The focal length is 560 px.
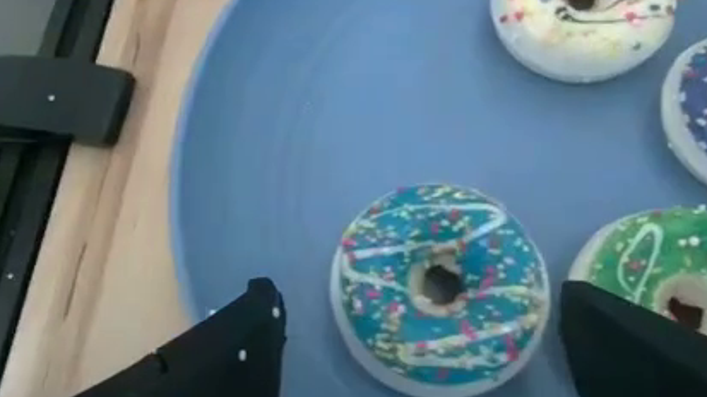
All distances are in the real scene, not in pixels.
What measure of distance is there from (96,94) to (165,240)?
1.98 inches

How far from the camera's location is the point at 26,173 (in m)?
0.171

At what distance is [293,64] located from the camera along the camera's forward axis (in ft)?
0.507

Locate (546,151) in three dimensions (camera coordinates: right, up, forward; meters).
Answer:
(0.052, 0.012, 0.147)

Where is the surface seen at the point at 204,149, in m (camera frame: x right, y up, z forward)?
(-0.035, 0.011, 0.133)

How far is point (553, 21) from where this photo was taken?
0.142 m

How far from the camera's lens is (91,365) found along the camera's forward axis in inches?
5.68

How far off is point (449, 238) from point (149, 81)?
0.112 meters

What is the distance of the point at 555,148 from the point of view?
0.146 metres

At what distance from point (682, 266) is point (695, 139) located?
3.5cm

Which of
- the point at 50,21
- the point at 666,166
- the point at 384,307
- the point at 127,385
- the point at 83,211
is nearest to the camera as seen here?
the point at 127,385

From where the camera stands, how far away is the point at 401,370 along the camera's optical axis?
114mm

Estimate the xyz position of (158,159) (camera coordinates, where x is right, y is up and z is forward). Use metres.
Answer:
(-0.058, 0.011, 0.167)

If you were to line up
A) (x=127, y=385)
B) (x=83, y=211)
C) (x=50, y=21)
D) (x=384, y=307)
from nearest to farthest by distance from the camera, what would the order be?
(x=127, y=385) → (x=384, y=307) → (x=83, y=211) → (x=50, y=21)

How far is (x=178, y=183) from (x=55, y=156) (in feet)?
0.232

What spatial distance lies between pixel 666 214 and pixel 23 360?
0.163 meters

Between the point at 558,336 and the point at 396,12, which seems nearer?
the point at 558,336

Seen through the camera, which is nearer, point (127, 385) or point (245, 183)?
point (127, 385)

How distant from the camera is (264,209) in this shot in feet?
0.452

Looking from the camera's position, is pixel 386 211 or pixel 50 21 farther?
pixel 50 21

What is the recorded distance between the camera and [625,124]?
0.481 feet

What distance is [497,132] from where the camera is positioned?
15.0cm

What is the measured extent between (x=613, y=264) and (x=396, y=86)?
0.075 m
